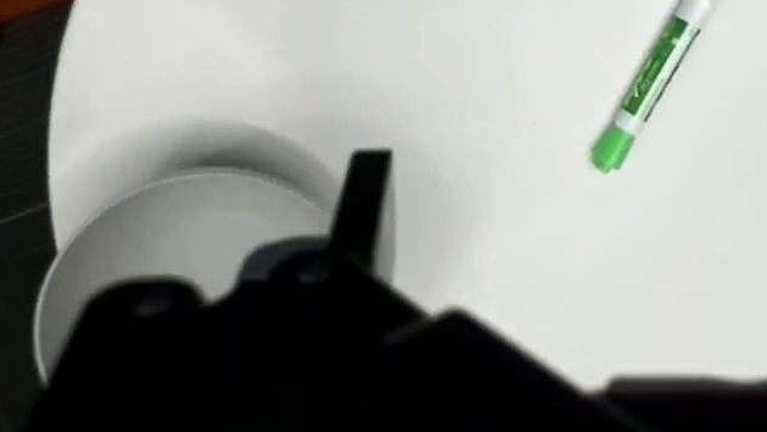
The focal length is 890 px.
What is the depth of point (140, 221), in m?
0.49
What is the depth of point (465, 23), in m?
0.51
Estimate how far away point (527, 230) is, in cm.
54.7
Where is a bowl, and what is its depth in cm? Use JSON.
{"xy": [190, 231], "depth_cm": 51.3}
